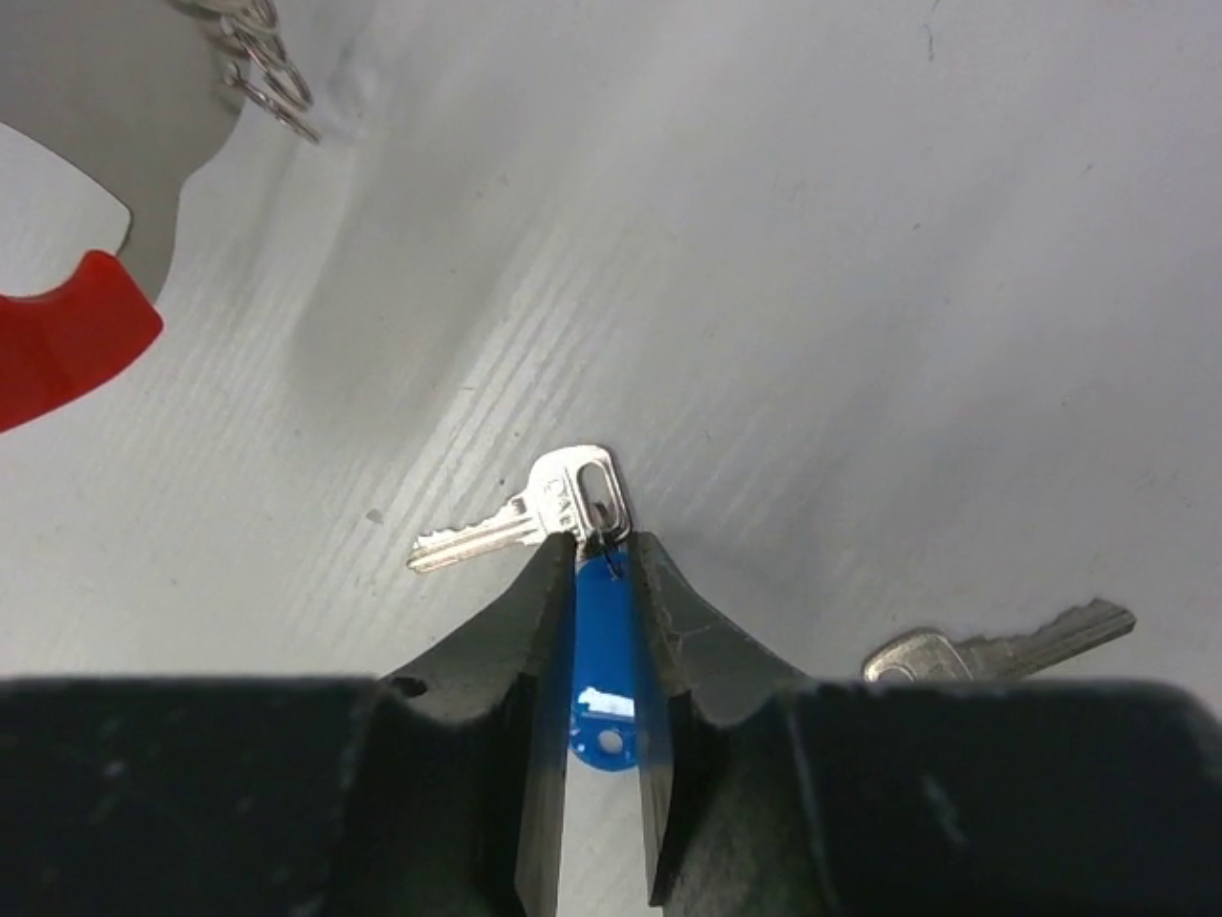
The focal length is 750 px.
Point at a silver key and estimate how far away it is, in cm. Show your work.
Position in the image: (923, 654)
Endpoints: (863, 672), (1134, 625)
Size in pixels = √((1134 − 863)² + (672 − 625)²) = 275 px
Actual size ≈ 5.3 cm
Depth = focal length × actual size ÷ size in pixels = 750 × 5.3 ÷ 275 = 14.5 cm
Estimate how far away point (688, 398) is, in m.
0.158
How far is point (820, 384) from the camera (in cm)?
15.3
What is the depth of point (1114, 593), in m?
0.146
